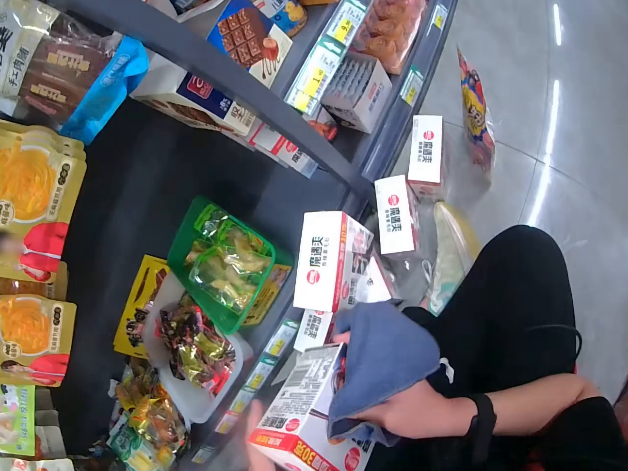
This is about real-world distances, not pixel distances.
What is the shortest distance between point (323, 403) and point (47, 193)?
0.374 metres

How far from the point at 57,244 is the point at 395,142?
0.640 meters

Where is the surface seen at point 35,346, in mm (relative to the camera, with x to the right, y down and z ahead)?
(-379, 158, 255)

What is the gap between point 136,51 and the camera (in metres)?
0.200

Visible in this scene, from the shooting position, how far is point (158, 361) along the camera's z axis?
672 mm

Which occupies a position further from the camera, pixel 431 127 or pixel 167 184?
pixel 167 184

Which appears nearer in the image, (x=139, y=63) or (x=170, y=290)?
(x=139, y=63)

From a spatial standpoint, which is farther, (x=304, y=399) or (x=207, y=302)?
(x=207, y=302)

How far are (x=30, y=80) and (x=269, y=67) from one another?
303mm

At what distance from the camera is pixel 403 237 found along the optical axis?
49.6 cm

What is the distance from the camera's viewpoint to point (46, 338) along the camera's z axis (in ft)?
0.889

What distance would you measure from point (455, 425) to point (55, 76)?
1.757 ft

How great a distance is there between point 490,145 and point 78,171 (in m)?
0.610

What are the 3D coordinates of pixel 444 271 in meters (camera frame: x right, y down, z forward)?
(0.247, 0.065, 0.515)

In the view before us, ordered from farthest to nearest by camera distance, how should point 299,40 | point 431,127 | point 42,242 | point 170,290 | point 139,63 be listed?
point 170,290 > point 431,127 > point 299,40 > point 42,242 > point 139,63

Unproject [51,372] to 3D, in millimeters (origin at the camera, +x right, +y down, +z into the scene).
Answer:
(-399, 221, 292)

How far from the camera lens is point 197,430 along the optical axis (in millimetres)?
643

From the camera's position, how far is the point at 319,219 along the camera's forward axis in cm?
41.9

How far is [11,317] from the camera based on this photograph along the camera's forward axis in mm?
224

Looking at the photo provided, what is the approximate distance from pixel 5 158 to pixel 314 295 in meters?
0.415

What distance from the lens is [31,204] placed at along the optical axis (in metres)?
0.212

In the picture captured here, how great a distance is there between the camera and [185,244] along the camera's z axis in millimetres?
692

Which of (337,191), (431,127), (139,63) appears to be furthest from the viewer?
(337,191)
